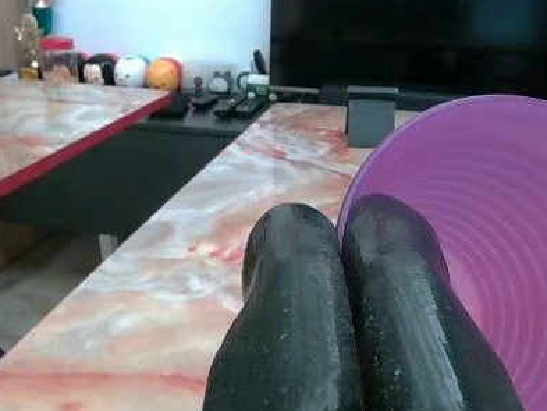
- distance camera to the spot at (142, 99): 103.5 centimeters
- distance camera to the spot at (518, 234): 13.6 centimeters
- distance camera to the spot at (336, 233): 9.3 centimeters
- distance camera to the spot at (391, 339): 6.4 centimeters
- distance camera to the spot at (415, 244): 7.8 centimeters
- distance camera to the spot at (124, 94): 106.4 centimeters
